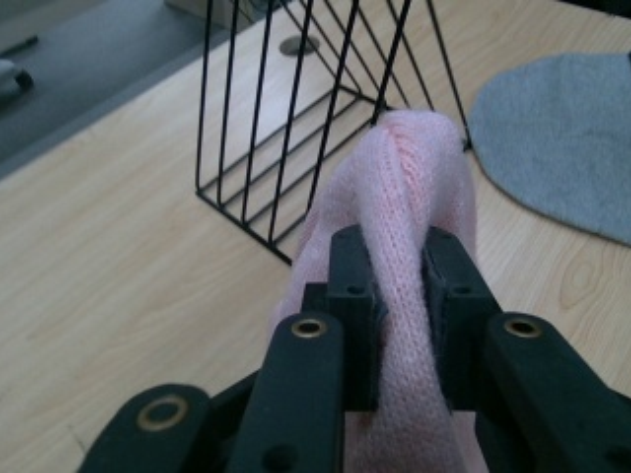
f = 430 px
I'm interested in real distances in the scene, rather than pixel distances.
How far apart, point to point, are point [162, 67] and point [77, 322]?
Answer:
1.497 meters
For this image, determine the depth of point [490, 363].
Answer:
0.069 meters
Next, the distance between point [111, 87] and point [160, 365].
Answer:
1.538 meters
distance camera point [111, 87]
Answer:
1.564 meters
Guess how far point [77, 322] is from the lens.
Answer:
0.324 meters
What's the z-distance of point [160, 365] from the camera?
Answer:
0.295 meters
